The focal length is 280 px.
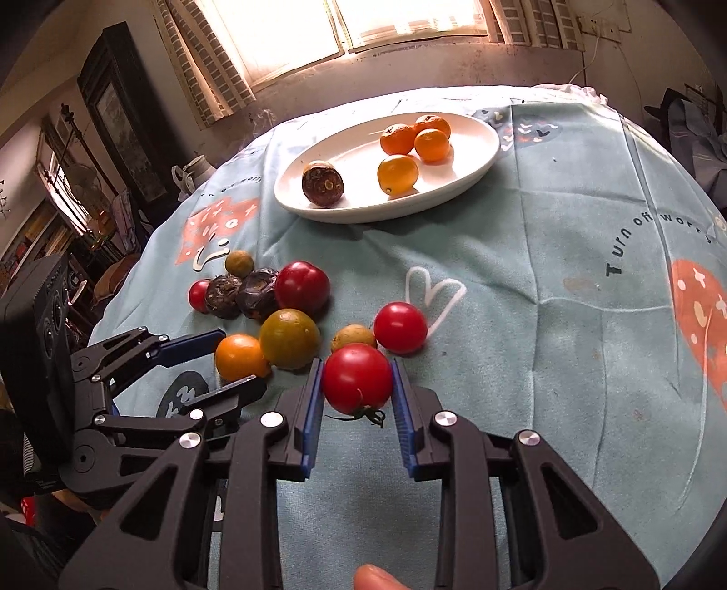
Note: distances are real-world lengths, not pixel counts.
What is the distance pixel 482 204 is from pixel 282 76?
1.173m

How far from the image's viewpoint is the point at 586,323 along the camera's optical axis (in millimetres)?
123

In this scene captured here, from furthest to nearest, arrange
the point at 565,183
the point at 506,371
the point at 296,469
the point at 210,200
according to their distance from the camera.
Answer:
the point at 210,200 > the point at 565,183 > the point at 506,371 > the point at 296,469

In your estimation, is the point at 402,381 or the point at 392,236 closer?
the point at 402,381

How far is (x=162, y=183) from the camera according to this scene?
125.0 cm

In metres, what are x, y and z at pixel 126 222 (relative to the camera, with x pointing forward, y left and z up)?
(1.368, 1.605, 0.506)

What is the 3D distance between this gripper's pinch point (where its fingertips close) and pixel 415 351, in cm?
4.1

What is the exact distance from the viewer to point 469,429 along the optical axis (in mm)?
72

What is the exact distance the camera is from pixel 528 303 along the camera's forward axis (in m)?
0.143

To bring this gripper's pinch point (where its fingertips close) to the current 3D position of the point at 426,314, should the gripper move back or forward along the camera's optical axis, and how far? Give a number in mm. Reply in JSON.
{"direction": "forward", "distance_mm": 36}

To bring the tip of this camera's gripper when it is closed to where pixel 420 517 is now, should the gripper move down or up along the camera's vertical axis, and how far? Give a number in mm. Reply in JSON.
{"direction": "down", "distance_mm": 66}

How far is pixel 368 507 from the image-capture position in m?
0.109

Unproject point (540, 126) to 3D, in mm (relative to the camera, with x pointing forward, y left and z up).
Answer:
(257, -234, 221)

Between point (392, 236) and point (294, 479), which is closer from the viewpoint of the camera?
point (294, 479)

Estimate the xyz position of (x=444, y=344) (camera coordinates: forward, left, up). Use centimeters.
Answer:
(15.0, -4.7, -2.7)

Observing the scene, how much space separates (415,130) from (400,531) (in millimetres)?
359

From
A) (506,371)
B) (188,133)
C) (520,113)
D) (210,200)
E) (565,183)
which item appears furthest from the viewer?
(188,133)

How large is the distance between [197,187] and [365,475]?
1.166 meters

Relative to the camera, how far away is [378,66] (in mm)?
804

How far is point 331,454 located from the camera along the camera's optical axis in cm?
13.4

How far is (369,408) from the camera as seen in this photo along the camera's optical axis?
4.00 inches

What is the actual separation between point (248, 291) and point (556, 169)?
305 mm

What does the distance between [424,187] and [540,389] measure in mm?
202

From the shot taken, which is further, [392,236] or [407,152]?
[407,152]

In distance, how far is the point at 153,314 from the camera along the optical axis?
0.275 metres

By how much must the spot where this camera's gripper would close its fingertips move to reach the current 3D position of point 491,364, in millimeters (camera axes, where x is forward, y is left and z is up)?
(1, -67, 1)

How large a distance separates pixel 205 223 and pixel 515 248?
15.95 inches
